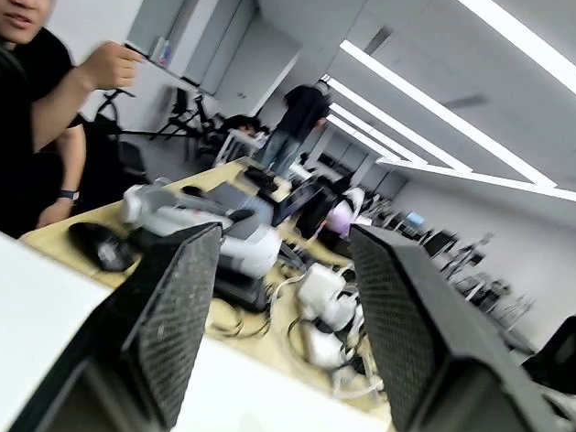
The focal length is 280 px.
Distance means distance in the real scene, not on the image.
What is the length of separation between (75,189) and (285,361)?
82.3 centimetres

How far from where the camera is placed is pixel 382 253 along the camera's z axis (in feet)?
0.234

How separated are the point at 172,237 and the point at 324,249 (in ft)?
3.496

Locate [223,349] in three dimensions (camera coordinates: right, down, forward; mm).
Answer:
(-91, 190, 391)

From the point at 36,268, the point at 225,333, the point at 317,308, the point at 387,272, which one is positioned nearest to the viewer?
the point at 387,272

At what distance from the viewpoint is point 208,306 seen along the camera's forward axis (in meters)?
0.088

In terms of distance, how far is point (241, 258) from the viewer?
0.510 meters

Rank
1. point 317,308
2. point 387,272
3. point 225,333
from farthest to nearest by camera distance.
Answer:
point 317,308 > point 225,333 > point 387,272

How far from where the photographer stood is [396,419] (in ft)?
0.214

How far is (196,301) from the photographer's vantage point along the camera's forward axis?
77 mm

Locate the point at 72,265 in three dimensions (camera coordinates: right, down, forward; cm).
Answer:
(-29.7, 7.0, 38.2)

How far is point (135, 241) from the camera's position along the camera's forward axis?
0.473 meters

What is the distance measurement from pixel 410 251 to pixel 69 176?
40.73 inches

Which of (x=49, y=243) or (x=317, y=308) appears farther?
(x=317, y=308)

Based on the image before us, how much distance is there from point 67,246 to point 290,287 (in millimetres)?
442

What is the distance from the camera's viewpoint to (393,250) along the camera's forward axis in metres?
0.069

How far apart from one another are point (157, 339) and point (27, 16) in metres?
0.842

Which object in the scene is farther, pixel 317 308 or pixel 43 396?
pixel 317 308

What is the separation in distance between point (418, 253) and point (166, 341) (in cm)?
6.2

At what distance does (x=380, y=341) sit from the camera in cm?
7.3

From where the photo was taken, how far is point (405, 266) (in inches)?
2.52

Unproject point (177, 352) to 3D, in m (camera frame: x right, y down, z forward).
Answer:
(-0.026, 0.032, 0.065)

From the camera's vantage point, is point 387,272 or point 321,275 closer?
point 387,272
